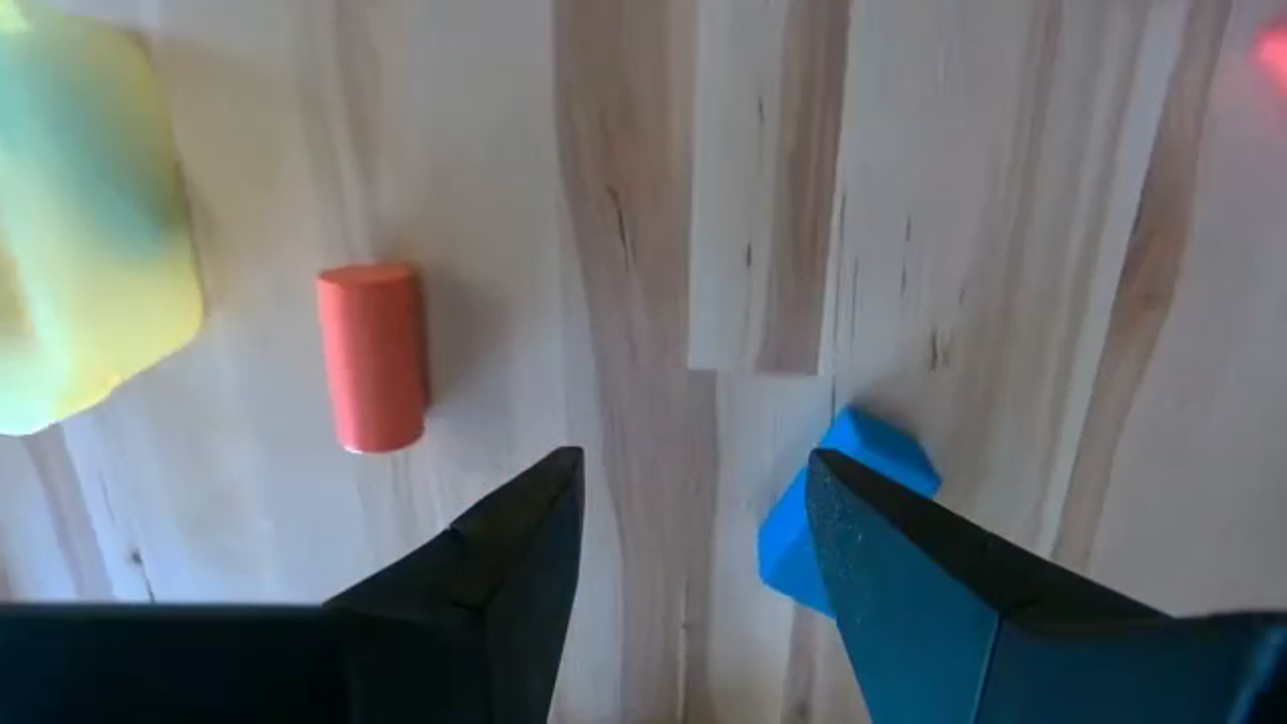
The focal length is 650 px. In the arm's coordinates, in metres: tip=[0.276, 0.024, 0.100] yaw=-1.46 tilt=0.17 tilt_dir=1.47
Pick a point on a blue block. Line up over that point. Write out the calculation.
Blue block: pixel (859, 435)
Spot straight below the gripper: (735, 321)
Offset right in the picture ≈ 0.040 m
Offset up in the picture ≈ -0.031 m
Picture right, in the arm's axes = (cos(yaw), sin(yaw)) = (cos(-1.46), sin(-1.46)) = (0.111, -0.994)
Picture up, in the arm's axes = (-sin(yaw), cos(yaw)) = (0.994, 0.111)
Move = offset right × picture right + offset up × picture up = 0.040 × (0.111, -0.994) + (-0.031) × (0.994, 0.111) = (-0.026, -0.043) m
New position = tip + move = (0.276, 0.024) + (-0.026, -0.043) = (0.250, -0.019) m
Distance to move = √((-0.026)² + (-0.043)²) = 0.050 m
Lined up before the move (within 0.02 m)? 0.050 ≥ 0.02, so no
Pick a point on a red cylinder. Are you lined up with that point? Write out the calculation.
Red cylinder: pixel (369, 292)
Spot straight below the gripper: (735, 321)
Offset right in the picture ≈ -0.114 m
Offset up in the picture ≈ 0.013 m
Picture right, in the arm's axes = (cos(yaw), sin(yaw)) = (cos(-1.46), sin(-1.46)) = (0.111, -0.994)
Picture up, in the arm's axes = (-sin(yaw), cos(yaw)) = (0.994, 0.111)
Move = offset right × picture right + offset up × picture up = -0.114 × (0.111, -0.994) + 0.013 × (0.994, 0.111) = (0.000, 0.115) m
New position = tip + move = (0.276, 0.024) + (0.000, 0.115) = (0.276, 0.139) m
Distance to move = √(0.000² + 0.115²) = 0.115 m
Lined up (within 0.02 m)? 0.115 ≥ 0.02, so no
